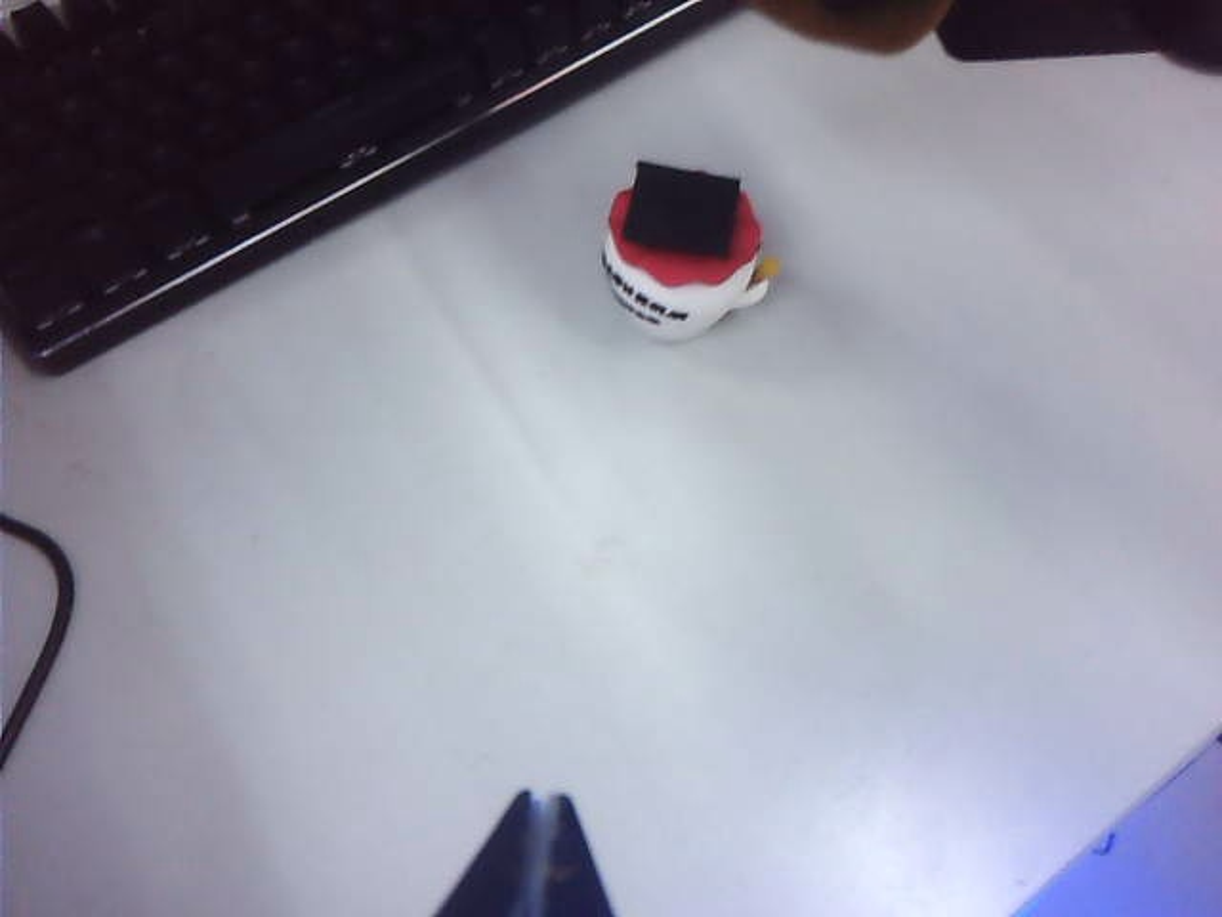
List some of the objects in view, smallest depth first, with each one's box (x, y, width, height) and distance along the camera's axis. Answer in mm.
black cable: [0, 514, 74, 256], 270 mm
red and white cup: [603, 189, 166, 153], 288 mm
black keyboard: [0, 0, 731, 373], 312 mm

